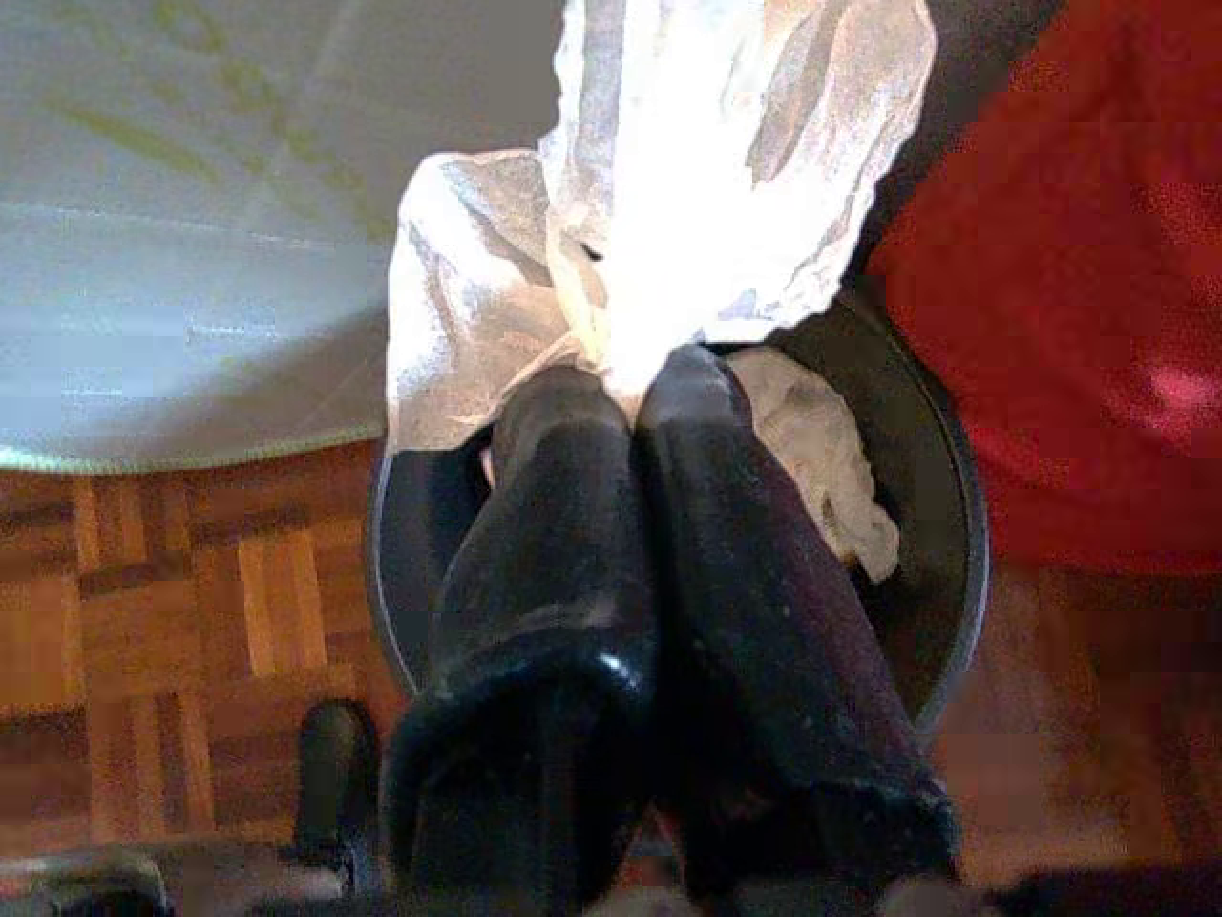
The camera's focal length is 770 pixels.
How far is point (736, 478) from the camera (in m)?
0.066
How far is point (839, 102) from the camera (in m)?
0.098
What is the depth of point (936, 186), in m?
0.286
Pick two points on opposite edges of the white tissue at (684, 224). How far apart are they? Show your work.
Actual size ≈ 6.5 cm
Edge pixels: (400, 224), (860, 224)
Size in the image = 860 - 400 = 460 px
